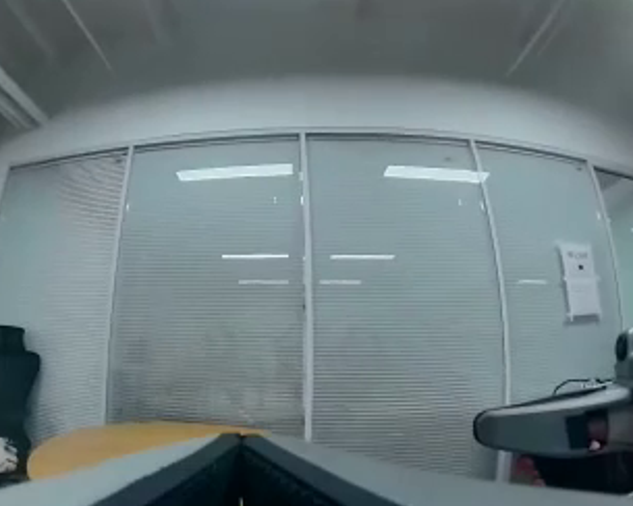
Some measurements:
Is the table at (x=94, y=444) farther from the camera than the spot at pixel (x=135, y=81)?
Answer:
no
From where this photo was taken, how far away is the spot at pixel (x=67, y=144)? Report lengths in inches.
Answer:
68.9 inches
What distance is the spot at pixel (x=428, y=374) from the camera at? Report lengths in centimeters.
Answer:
157.6 centimeters
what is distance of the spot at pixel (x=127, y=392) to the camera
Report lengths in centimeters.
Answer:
136.1 centimeters
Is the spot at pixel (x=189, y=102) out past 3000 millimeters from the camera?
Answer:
no
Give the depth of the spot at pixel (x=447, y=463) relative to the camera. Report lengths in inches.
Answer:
57.0 inches
